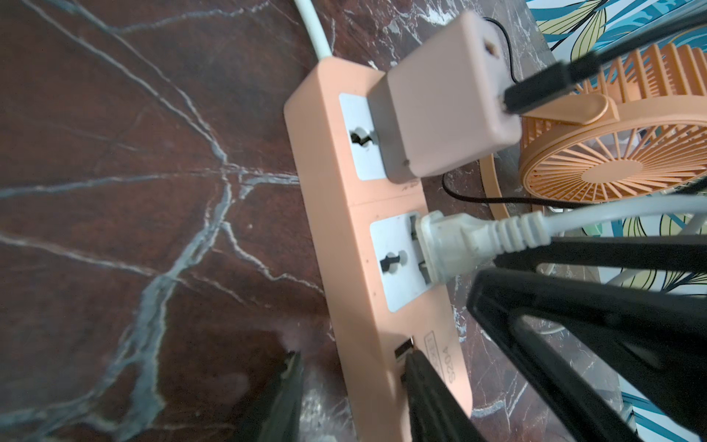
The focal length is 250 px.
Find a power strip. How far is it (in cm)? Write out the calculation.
Position in the image: (391, 314)
Opposite edges: (333, 57), (403, 365)
Size in pixels = √((403 - 333)² + (365 - 57)²) = 316 px
Physical size ≈ 11.5 cm
Depth = focal length · physical size / size in pixels = 250 · 11.5 / 316 = 9.1 cm
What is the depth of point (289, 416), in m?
0.079
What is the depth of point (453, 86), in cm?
7.7
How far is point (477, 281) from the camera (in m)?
0.083
